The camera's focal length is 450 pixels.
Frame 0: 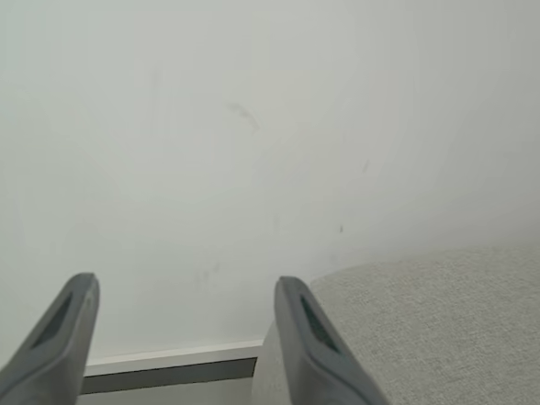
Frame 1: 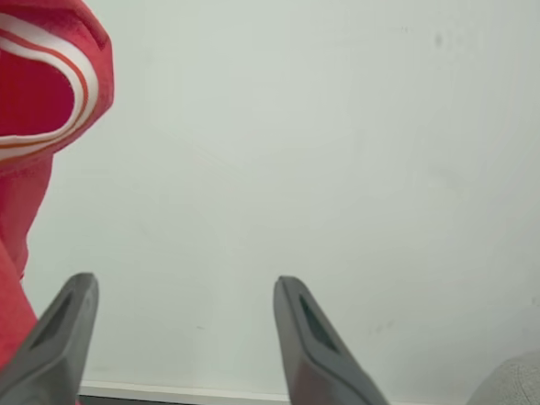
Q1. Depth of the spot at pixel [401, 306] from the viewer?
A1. 67.2 centimetres from the camera.

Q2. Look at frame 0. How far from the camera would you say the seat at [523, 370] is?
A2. The camera is 26.9 centimetres from the seat at [523, 370].

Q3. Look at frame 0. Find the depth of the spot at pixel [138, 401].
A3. Close to 67.5 centimetres.

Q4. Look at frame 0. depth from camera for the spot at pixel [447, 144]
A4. The depth is 64.4 centimetres.

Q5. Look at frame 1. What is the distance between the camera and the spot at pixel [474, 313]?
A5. Somewhere near 66.5 centimetres.

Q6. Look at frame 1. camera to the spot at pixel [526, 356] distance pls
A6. Somewhere near 43.4 centimetres.

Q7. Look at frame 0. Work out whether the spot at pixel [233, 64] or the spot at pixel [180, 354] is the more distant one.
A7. That's the spot at pixel [180, 354].

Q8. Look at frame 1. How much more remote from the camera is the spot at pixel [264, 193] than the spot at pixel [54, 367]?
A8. The spot at pixel [264, 193] sits 57.1 centimetres further back.

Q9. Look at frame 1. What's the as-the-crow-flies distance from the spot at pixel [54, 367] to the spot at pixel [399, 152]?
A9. 58.3 centimetres or so.

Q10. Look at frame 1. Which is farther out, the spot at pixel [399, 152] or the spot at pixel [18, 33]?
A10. The spot at pixel [399, 152], it's more distant.

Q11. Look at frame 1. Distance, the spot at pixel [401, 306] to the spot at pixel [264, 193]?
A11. 25.7 centimetres or so.

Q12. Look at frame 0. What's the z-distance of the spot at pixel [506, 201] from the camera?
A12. Roughly 69.6 centimetres from the viewpoint.

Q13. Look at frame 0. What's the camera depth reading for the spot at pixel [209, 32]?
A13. Somewhere near 53.2 centimetres.

